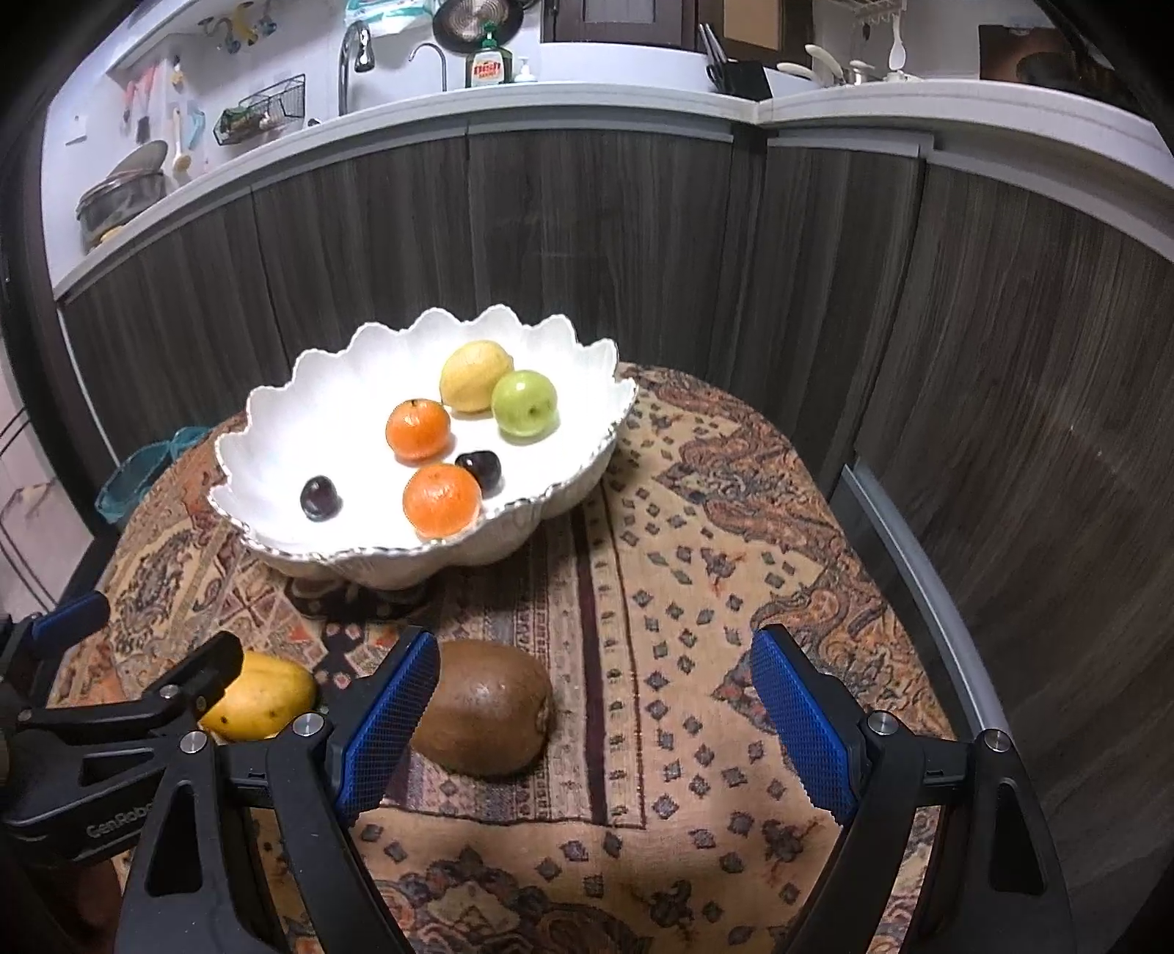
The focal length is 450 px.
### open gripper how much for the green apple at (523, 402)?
About 4.6cm.

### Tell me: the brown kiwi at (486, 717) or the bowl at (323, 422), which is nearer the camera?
The brown kiwi sits closer.

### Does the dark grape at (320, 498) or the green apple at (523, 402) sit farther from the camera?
The green apple is deeper.

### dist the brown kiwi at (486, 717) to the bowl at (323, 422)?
Looks like 28.4cm.

